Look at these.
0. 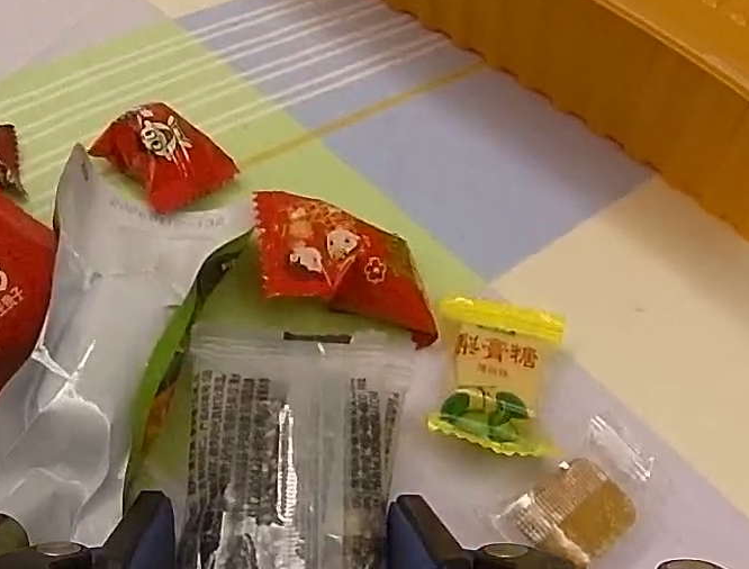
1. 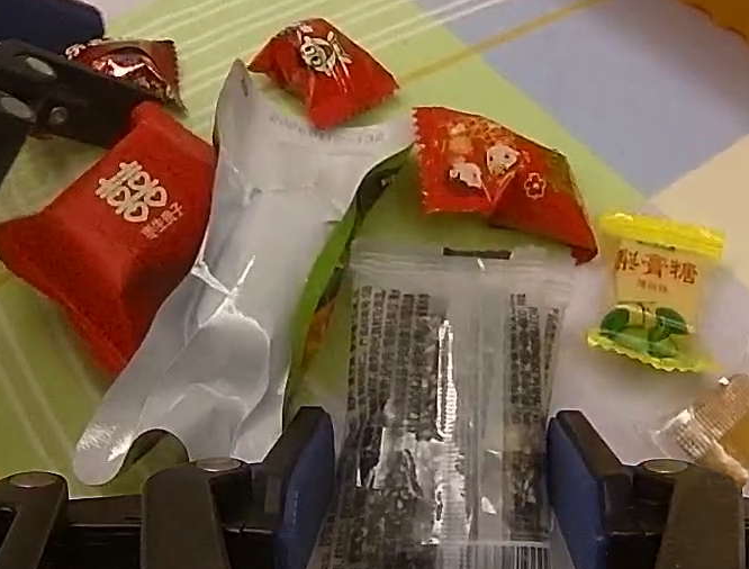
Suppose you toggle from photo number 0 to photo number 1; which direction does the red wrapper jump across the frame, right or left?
right
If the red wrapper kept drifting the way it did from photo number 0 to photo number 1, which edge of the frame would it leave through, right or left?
right
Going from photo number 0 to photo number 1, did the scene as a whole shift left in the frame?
no
